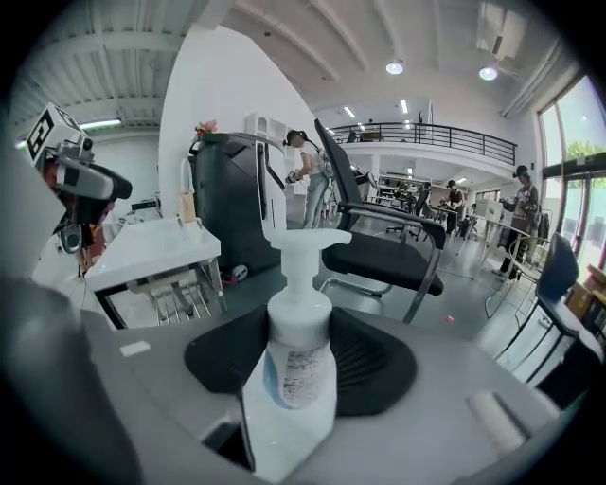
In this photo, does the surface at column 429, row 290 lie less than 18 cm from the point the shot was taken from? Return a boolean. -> false
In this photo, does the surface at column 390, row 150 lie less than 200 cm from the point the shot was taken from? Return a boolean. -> false
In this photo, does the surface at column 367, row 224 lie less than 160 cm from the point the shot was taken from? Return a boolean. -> false
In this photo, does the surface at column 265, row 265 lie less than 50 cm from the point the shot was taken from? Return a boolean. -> false
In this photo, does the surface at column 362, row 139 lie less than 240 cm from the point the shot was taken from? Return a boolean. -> false
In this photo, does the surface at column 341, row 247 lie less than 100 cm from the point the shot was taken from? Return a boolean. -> true
